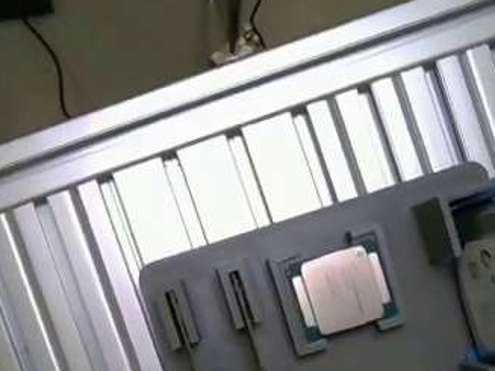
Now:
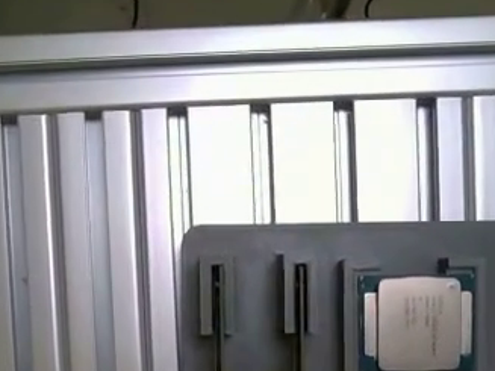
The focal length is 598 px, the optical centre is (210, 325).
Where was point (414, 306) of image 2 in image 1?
[334, 277]
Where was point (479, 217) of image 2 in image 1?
[368, 189]
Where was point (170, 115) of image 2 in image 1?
[100, 183]
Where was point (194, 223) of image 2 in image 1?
[144, 262]
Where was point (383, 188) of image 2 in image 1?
[287, 187]
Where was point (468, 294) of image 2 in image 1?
[374, 255]
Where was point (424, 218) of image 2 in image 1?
[325, 203]
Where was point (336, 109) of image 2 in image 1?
[230, 138]
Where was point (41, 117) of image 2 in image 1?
[0, 216]
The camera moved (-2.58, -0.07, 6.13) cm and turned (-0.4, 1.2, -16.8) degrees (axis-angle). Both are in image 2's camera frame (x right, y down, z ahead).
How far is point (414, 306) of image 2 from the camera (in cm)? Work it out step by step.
Match in image 1: (334, 277)
Lens distortion: small
With the camera's turn undone = (334, 277) rotated by (0.4, -1.2, 16.8) degrees = (330, 309)
Disparity in x = 330 − 414 = -84 px
Pixels from centre = 330 − 210 = 120 px
Depth = (focal length × move right − pixels from centre × move ahead) / disparity = (598 × (-2.58) − 120 × 6.13) / (-84) = (-1542.84 − 735.6) / (-84) = -2278.44 / (-84) = 27.1 cm
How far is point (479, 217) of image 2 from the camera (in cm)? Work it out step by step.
Match in image 1: (368, 189)
Lens distortion: small
With the camera's turn undone = (368, 189) rotated by (0.4, -1.2, 16.8) degrees = (388, 235)
Disparity in x = 388 − 479 = -91 px
Pixels from centre = 388 − 210 = 178 px
Depth = (focal length × move right − pixels from centre × move ahead) / disparity = (598 × (-2.58) − 178 × 6.13) / (-91) = (-1542.84 − 1091.14) / (-91) = -2633.98 / (-91) = 28.9 cm
